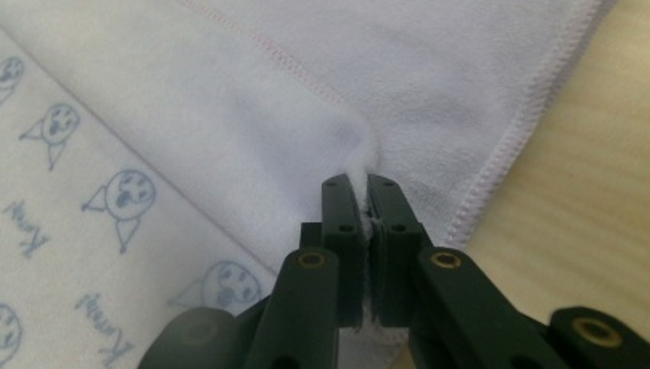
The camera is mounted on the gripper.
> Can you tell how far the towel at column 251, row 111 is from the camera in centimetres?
The depth is 14.8 centimeters.
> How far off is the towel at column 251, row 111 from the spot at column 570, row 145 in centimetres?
approx 12.1 centimeters
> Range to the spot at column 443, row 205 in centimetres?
It's about 10.2 centimeters away.
